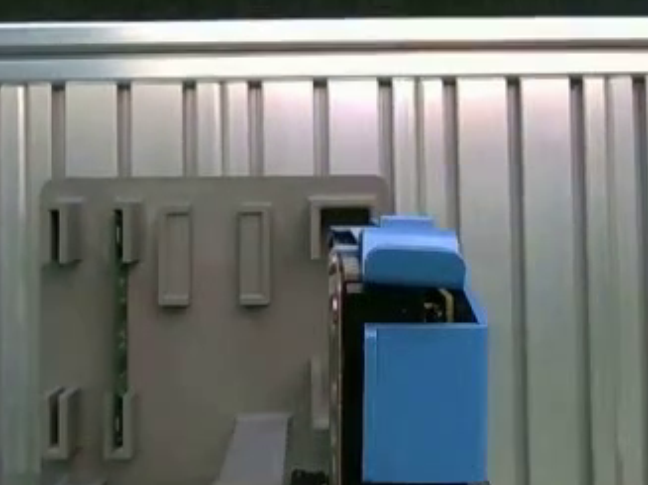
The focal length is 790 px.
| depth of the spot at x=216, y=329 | 47.1 cm. |
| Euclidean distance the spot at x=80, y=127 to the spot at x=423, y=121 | 20.8 cm. |
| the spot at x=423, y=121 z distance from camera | 47.7 cm. |
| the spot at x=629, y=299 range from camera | 48.4 cm. |
